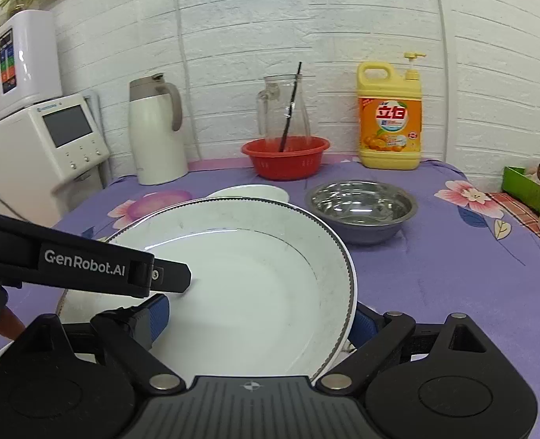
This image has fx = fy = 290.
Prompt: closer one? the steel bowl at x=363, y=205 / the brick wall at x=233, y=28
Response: the steel bowl

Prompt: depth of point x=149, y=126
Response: 23.7 inches

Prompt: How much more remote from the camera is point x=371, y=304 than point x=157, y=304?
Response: 5.5 inches

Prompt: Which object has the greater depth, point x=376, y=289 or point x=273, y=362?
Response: point x=376, y=289

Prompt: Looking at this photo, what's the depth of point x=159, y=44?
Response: 24.9 inches

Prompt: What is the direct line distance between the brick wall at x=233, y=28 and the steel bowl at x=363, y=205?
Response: 21.3 inches

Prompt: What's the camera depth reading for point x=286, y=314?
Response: 5.5 inches

